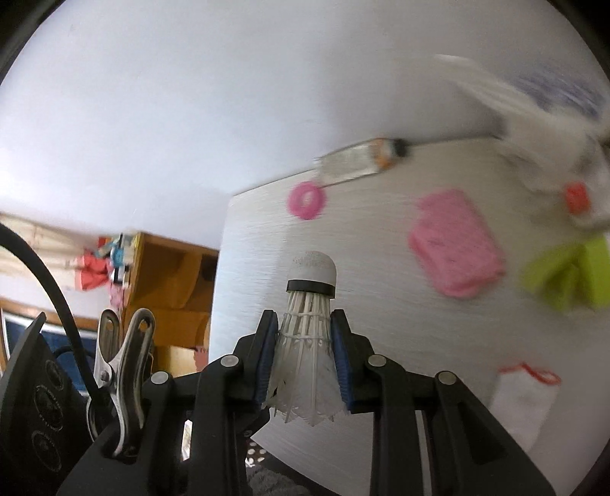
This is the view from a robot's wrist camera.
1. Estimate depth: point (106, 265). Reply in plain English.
Point (106, 265) is at a depth of 122.3 cm.
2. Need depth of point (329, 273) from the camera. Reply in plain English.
The range from the camera to point (329, 273) is 12.4 cm.
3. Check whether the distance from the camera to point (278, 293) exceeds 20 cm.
Yes
